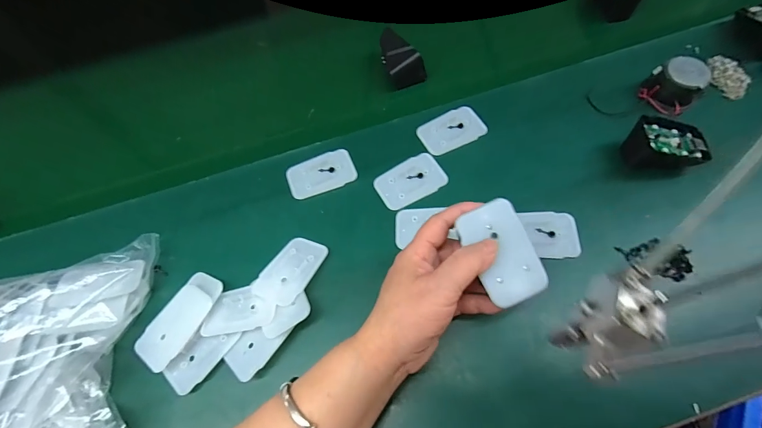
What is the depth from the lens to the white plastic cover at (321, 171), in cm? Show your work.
Opposite edges: (288, 186), (353, 162)
Actual size across the line of sight ≈ 7.3 cm
Apparent size = √((353 − 288)² + (186 − 162)²) = 69 px
Focal length ≈ 360 px
Distance = focal length × actual size / apparent size = 360 × 7.3 / 69 = 38.1 cm
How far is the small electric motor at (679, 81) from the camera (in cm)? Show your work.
Opposite edges: (698, 58), (653, 108)
Actual size across the line of sight ≈ 7.2 cm
Apparent size = √((698 − 653)² + (108 − 58)²) = 67 px
Distance = focal length × actual size / apparent size = 360 × 7.2 / 67 = 38.7 cm
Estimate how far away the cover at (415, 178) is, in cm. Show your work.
Opposite edges: (381, 198), (439, 165)
Actual size across the line of sight ≈ 6.9 cm
Apparent size = √((439 − 381)² + (198 − 165)²) = 67 px
Distance = focal length × actual size / apparent size = 360 × 6.9 / 67 = 37.1 cm
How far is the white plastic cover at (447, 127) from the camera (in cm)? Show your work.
Opposite edges: (424, 146), (479, 117)
Actual size across the line of sight ≈ 6.9 cm
Apparent size = √((479 − 424)² + (146 − 117)²) = 62 px
Distance = focal length × actual size / apparent size = 360 × 6.9 / 62 = 40.1 cm
